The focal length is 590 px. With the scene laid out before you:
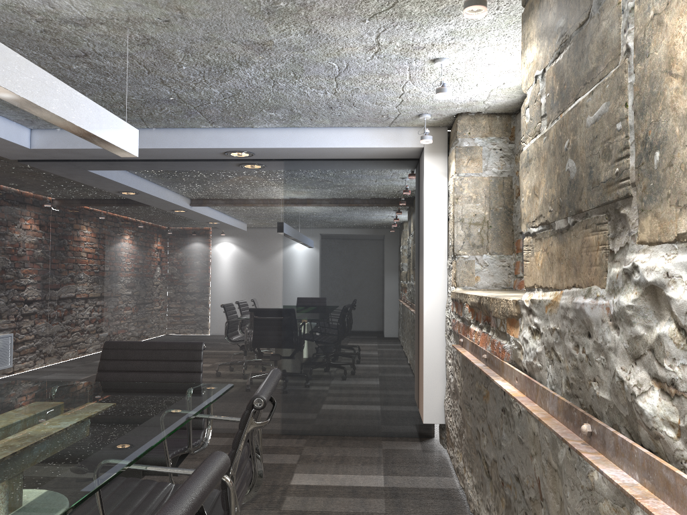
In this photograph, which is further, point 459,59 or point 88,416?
point 459,59

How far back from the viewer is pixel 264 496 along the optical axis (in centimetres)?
309

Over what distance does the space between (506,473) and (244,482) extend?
96 cm

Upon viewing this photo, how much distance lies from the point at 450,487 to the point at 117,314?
2.69m

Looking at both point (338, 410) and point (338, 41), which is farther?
point (338, 410)

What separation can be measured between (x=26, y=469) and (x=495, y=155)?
3002 mm

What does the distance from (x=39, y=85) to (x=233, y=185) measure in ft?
8.85

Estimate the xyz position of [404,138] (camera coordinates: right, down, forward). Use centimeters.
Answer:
(40, -79, 396)

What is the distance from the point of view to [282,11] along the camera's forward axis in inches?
89.3

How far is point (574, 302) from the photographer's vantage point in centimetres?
139

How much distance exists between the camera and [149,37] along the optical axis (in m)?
2.52

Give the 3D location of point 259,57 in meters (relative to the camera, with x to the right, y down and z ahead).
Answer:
(-0.39, -0.92, 2.74)

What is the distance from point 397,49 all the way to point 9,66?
1.59 metres

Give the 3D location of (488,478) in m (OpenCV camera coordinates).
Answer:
(0.61, 0.93, 2.50)

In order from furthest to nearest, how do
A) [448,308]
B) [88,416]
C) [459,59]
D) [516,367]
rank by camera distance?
1. [448,308]
2. [459,59]
3. [516,367]
4. [88,416]

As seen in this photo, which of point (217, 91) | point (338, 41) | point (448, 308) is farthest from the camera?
point (448, 308)

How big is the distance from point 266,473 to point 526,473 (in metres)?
1.98

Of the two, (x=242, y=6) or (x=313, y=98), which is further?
(x=313, y=98)

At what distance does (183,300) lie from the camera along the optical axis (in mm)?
4410

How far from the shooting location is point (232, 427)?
4355mm

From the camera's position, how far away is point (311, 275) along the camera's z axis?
4.34 metres

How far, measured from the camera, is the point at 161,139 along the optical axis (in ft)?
13.3

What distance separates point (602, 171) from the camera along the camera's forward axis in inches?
49.4
